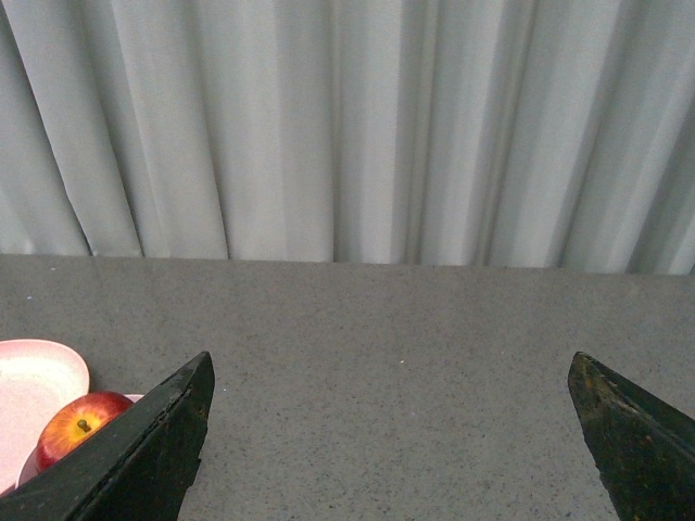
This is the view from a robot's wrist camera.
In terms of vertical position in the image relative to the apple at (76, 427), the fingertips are further up.
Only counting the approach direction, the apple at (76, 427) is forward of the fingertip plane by 5 inches.
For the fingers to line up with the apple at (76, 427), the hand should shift 8 inches left.
